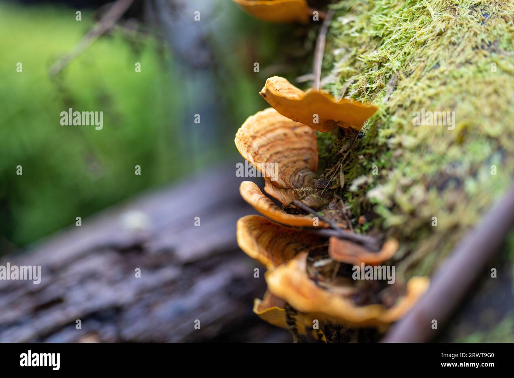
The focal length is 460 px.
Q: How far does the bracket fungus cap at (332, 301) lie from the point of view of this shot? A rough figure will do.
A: About 13 centimeters.
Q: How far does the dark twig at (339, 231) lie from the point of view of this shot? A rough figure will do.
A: About 16 centimeters.
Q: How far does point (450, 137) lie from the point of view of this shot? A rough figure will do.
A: About 16 centimeters.
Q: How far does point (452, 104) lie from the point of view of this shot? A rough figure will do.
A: About 16 centimeters.
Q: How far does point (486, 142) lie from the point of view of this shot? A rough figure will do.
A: About 15 centimeters.
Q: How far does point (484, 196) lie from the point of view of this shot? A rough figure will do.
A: About 15 centimeters.
